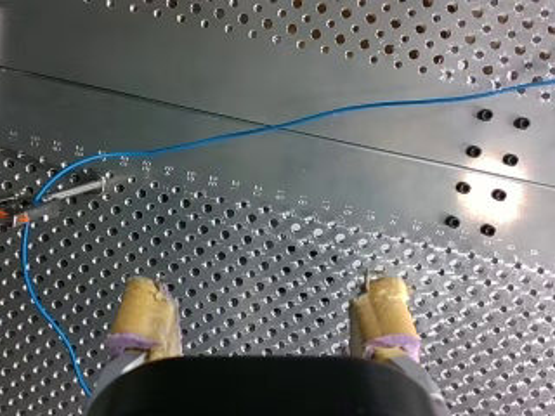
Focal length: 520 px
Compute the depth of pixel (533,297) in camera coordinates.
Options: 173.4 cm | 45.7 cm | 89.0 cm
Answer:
45.7 cm
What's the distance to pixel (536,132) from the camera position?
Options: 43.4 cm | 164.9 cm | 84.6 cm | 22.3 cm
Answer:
43.4 cm
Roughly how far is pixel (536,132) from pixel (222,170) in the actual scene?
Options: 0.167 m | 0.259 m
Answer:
0.259 m
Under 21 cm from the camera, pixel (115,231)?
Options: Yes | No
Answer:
No
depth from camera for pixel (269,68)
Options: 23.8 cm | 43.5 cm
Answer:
43.5 cm
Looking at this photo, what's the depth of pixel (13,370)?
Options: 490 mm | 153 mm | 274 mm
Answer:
490 mm
